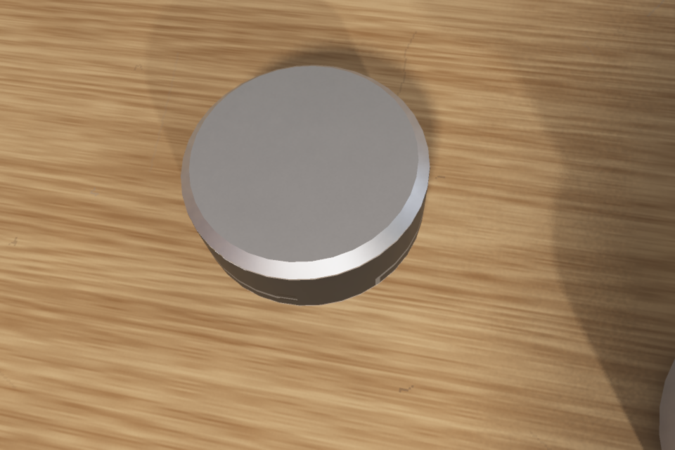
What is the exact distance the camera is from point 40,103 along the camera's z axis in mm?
255

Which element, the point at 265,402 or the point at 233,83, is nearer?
the point at 265,402

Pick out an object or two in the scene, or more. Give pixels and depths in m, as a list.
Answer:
- can [307,183]: 0.188 m

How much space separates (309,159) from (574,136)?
112mm

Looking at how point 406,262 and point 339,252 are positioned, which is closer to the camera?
point 339,252

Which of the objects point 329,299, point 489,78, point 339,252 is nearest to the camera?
point 339,252

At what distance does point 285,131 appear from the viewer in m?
0.198

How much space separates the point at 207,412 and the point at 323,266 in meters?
0.065

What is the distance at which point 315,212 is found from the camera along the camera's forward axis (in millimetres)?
184

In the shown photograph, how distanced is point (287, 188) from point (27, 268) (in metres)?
0.111

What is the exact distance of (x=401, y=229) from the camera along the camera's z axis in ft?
0.600

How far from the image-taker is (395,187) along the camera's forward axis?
0.186 metres

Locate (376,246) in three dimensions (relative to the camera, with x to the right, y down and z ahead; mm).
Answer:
(12, 7, 180)

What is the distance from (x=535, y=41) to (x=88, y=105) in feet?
0.649

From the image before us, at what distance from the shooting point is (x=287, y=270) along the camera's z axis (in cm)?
17.8

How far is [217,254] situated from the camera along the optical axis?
0.617ft

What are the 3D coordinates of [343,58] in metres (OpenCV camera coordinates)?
(0.003, -0.074, 0.256)

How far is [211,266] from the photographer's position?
216 millimetres
